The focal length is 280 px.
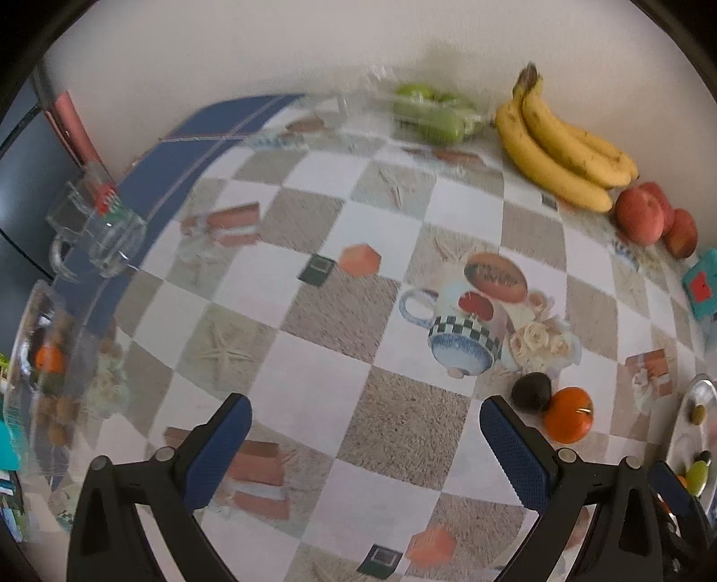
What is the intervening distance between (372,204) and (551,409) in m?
0.202

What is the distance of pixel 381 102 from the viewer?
24.0 cm

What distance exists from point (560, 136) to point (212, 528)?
1.474ft

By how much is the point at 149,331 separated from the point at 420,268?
0.736 feet

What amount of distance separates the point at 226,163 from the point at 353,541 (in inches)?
14.31

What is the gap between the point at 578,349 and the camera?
0.162 meters

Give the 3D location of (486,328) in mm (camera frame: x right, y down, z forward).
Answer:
(83, 9, 173)

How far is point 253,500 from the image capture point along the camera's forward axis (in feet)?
0.432

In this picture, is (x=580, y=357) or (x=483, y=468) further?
(x=580, y=357)

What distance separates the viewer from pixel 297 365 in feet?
0.551

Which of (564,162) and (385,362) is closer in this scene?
(385,362)

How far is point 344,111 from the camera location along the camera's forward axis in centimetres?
28.7

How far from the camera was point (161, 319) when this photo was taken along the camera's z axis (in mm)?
183

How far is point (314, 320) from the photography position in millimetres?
180

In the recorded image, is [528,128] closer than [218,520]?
No

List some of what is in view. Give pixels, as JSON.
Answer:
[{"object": "clear container", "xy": [45, 372]}, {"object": "glass mug", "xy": [99, 224]}]

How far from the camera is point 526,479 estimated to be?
65mm

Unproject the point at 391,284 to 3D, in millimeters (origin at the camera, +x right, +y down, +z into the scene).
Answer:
(20, -21, 188)
